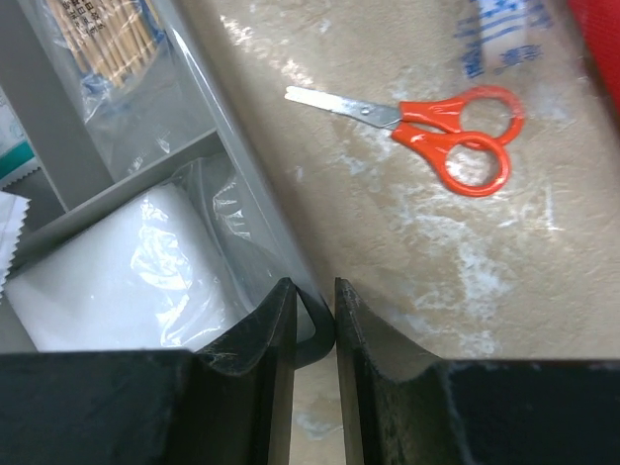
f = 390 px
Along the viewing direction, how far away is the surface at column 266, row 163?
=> Roughly 165 mm
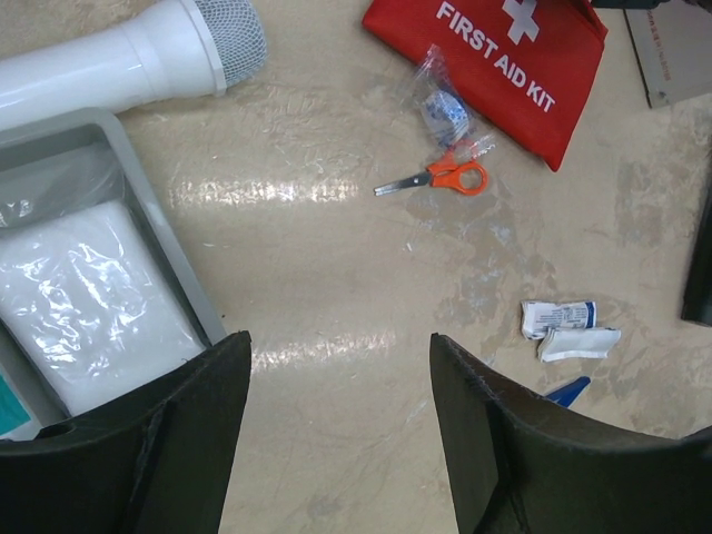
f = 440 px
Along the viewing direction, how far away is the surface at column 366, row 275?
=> Roughly 292 mm
